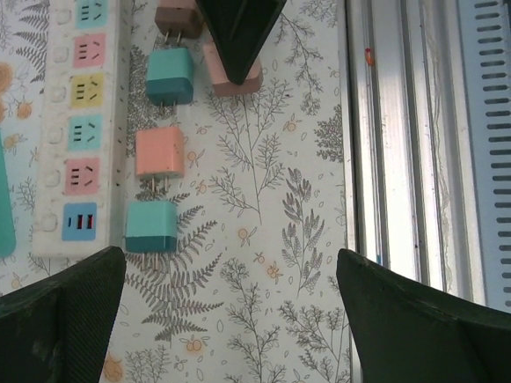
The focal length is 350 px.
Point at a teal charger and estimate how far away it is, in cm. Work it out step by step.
Pixel: (169, 76)
Edges: (169, 48), (169, 105)
Apparent span = 105 − 48 = 57 px
Actual span ≈ 5.1 cm
Depth = focal length × actual span ÷ apparent span = 350 × 5.1 ÷ 57 = 31.3 cm
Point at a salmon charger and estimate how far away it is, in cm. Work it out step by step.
Pixel: (159, 150)
Edges: (135, 152), (184, 150)
Apparent span = √((184 − 135)² + (152 − 150)²) = 49 px
Actual span ≈ 4.4 cm
Depth = focal length × actual span ÷ apparent span = 350 × 4.4 ÷ 49 = 31.4 cm
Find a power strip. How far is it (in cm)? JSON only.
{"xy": [84, 132], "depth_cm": 32.1}
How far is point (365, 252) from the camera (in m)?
0.290
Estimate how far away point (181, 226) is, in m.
0.322
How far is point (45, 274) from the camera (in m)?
0.342
